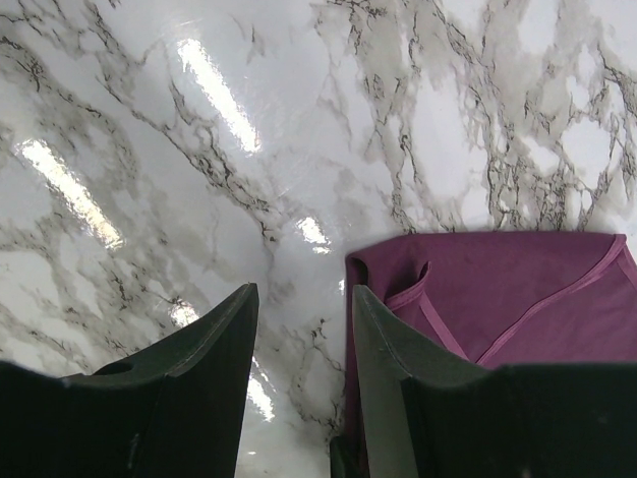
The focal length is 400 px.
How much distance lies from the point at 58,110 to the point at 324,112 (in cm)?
13.4

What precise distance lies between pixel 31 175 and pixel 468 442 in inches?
8.91

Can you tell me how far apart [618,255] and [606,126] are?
4.21 inches

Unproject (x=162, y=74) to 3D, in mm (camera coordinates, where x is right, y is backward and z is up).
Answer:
(-79, -201, 83)

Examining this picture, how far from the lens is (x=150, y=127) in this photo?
205 mm

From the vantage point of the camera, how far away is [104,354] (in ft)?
0.742

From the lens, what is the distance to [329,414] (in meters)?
0.283

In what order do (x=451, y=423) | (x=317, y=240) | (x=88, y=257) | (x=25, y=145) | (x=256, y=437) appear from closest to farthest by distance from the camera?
(x=451, y=423), (x=25, y=145), (x=88, y=257), (x=317, y=240), (x=256, y=437)

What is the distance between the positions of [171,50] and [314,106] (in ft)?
0.259

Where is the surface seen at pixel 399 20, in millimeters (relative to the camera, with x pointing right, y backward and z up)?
(47, -229, 126)

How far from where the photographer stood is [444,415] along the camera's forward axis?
0.046m

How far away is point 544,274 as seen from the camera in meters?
0.298

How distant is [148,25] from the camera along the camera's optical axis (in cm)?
19.4

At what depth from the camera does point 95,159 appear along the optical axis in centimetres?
20.1

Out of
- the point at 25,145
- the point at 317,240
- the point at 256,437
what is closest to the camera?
the point at 25,145

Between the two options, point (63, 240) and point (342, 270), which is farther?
point (342, 270)

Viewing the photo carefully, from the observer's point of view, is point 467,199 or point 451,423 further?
point 467,199

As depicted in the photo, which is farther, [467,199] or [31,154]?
[467,199]

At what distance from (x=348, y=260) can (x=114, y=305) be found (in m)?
0.140

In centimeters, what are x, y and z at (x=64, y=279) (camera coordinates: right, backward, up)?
(-13.5, -21.1, -2.1)

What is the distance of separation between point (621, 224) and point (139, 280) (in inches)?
14.42

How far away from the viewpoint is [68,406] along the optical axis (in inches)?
1.68

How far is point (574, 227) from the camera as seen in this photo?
309mm
